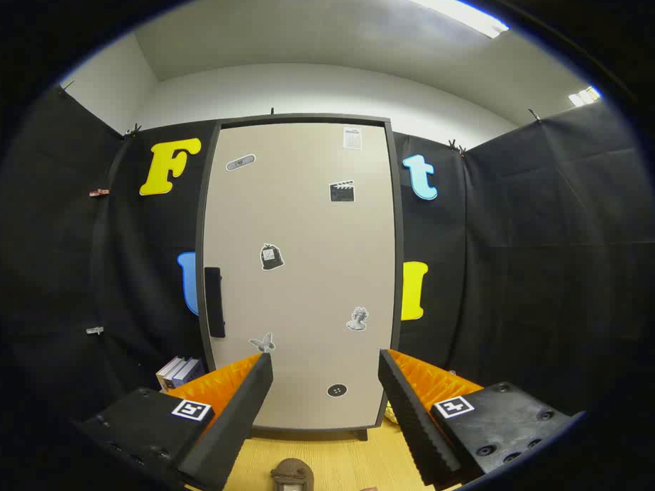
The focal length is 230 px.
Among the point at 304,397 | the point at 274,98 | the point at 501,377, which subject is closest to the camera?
the point at 304,397

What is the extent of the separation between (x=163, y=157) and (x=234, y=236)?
80.6cm

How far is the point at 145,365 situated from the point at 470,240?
171.2 centimetres

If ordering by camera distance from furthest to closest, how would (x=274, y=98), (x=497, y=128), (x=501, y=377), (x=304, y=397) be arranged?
1. (x=497, y=128)
2. (x=274, y=98)
3. (x=501, y=377)
4. (x=304, y=397)

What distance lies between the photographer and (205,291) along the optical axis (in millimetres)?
360

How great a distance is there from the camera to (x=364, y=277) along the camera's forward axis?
38.7 cm

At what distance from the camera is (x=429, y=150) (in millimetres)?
1008

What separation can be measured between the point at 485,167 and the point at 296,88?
1048 millimetres

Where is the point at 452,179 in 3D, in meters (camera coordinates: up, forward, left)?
(0.392, 1.016, -0.630)

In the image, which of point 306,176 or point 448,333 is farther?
point 448,333

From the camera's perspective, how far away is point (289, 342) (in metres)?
0.366

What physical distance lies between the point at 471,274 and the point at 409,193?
0.527 meters

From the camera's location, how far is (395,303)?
0.386 meters

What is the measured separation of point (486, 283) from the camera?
875 mm

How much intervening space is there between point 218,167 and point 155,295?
0.733 metres

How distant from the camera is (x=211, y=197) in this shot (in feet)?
1.252

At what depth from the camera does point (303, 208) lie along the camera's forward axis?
390 mm

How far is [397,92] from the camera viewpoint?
1023 mm

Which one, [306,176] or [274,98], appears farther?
[274,98]

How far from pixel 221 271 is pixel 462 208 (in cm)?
110.3

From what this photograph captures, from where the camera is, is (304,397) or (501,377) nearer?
(304,397)

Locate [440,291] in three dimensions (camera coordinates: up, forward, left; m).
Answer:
(-0.243, 0.975, -0.527)

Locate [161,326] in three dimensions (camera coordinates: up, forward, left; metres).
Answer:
(-0.382, 0.738, 0.700)
